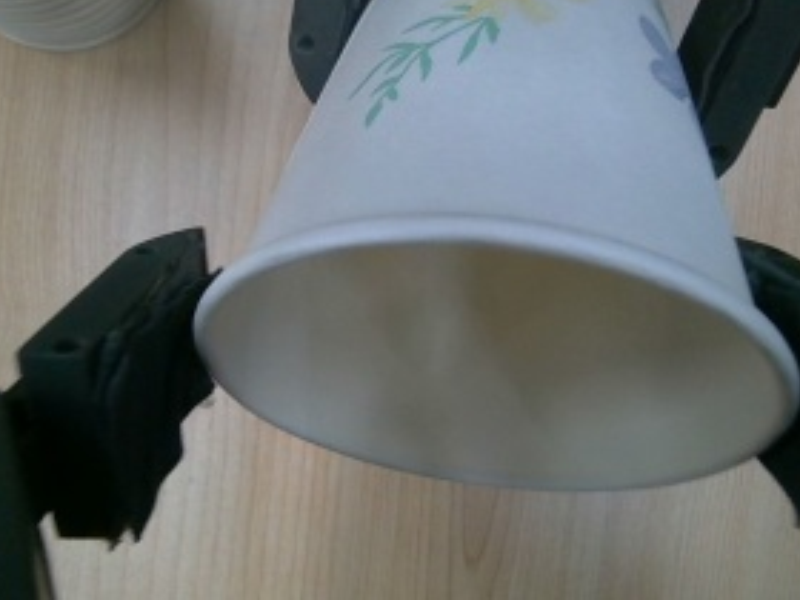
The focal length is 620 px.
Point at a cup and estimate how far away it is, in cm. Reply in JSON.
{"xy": [521, 130], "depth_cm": 5.9}
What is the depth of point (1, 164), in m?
0.208
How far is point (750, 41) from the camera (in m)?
0.099
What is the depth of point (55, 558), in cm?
20.7
